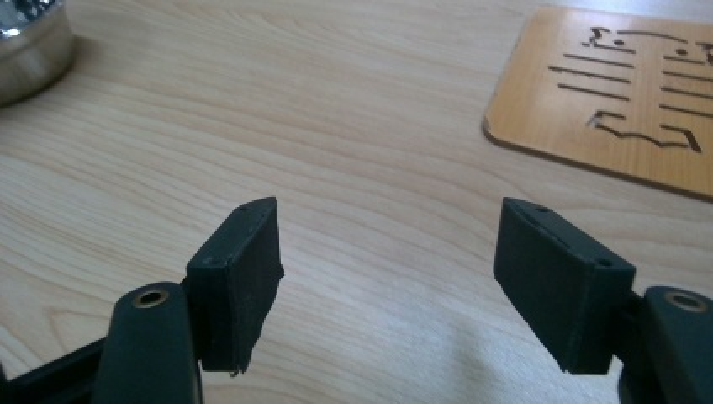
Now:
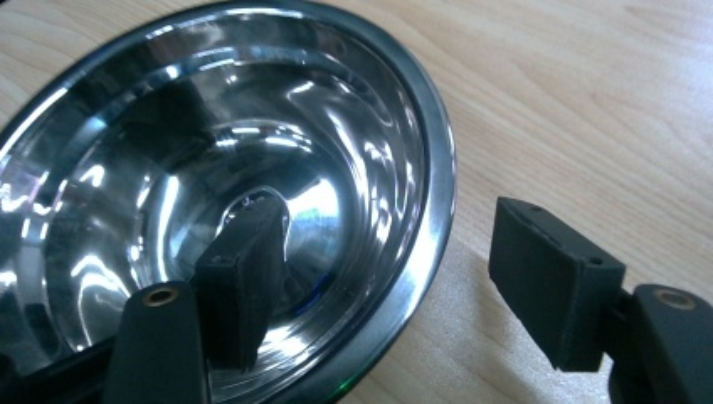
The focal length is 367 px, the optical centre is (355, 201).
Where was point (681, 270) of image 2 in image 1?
[208, 50]
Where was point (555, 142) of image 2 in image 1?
[177, 24]
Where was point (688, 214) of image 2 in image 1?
[219, 34]
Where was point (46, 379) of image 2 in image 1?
on the gripper
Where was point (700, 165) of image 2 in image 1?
[232, 20]
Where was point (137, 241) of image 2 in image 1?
out of view
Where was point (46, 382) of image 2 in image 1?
on the gripper
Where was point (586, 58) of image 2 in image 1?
out of view
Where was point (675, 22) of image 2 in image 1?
out of view
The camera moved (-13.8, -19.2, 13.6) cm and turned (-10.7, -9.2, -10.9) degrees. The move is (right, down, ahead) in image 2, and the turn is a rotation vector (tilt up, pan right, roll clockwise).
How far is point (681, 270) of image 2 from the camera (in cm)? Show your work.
In image 1: (208, 50)
Lens distortion: small
Without the rotation = (208, 50) rotated by (10.7, 9.2, 10.9) degrees = (300, -50)
Disparity in x = 300 - 681 = -381 px
Pixels from centre = 300 - 355 = -55 px
Depth = (focal length * move right - pixels from centre * move ahead) / disparity = (367 * (-13.8) - (-55) * 13.6) / (-381) = (-5064.6 - (-748)) / (-381) = -4316.6 / (-381) = 11.3 cm
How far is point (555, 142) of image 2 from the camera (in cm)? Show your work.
In image 1: (177, 24)
Lens distortion: small
Without the rotation = (177, 24) rotated by (10.7, 9.2, 10.9) degrees = (273, -84)
Disparity in x = 273 - 555 = -282 px
Pixels from centre = 273 - 355 = -82 px
Depth = (focal length * move right - pixels from centre * move ahead) / disparity = (367 * (-13.8) - (-82) * 13.6) / (-282) = (-5064.6 - (-1115.2)) / (-282) = -3949.4 / (-282) = 14.0 cm
